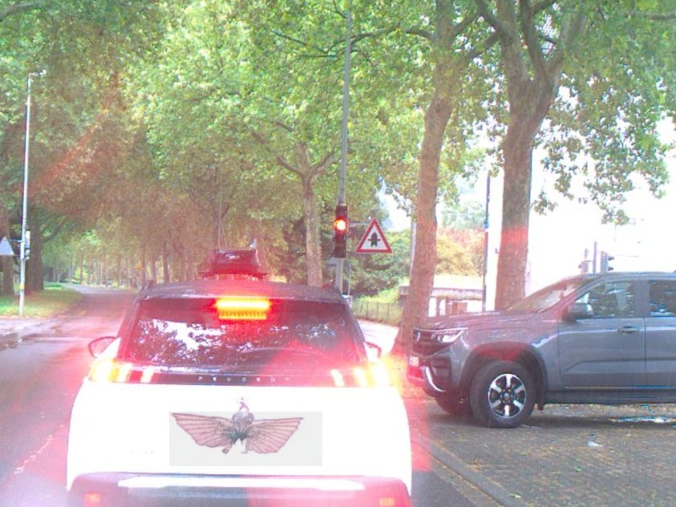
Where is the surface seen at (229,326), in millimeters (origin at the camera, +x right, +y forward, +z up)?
(-517, 6144, -329)

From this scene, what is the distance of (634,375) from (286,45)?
21.0 meters

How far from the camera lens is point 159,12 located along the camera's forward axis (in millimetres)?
32563

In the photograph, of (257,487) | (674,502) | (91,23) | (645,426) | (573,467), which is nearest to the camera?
(257,487)

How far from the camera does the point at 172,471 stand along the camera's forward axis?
6.07 meters

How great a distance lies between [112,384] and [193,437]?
467 millimetres

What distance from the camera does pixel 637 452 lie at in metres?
13.0

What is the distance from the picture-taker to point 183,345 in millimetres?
6183

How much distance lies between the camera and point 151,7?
3214cm

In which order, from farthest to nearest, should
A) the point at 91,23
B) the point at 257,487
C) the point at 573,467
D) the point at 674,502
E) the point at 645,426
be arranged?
the point at 91,23 → the point at 645,426 → the point at 573,467 → the point at 674,502 → the point at 257,487

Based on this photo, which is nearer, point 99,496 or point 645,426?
point 99,496

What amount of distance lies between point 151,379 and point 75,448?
0.48 meters

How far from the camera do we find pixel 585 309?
1532cm

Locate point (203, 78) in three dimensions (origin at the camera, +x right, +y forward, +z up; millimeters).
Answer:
(-4792, 45871, 5930)

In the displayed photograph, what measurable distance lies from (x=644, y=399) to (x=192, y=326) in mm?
10377

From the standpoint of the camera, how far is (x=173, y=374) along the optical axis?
6.08 metres

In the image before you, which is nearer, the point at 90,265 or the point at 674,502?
the point at 90,265

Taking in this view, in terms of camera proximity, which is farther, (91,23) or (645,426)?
(91,23)

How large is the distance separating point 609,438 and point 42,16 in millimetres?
20878

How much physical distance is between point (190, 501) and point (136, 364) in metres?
0.69

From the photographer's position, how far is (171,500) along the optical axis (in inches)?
238

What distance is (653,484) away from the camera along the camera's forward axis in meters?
10.7

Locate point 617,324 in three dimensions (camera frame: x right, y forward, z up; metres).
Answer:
(3.32, 15.60, -0.81)
